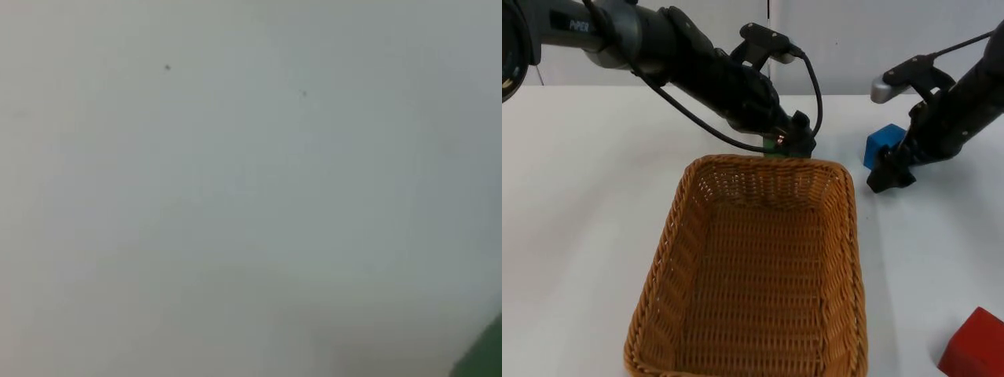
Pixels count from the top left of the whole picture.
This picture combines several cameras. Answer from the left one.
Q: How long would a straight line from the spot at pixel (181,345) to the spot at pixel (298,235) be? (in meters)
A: around 0.033 m
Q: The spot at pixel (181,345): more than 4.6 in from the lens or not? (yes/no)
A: yes
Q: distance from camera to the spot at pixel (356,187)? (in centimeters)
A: around 17.6 cm
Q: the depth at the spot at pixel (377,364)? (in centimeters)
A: around 15.9 cm
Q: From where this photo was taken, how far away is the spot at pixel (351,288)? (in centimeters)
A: around 16.6 cm
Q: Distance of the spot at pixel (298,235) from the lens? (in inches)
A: around 6.8 in
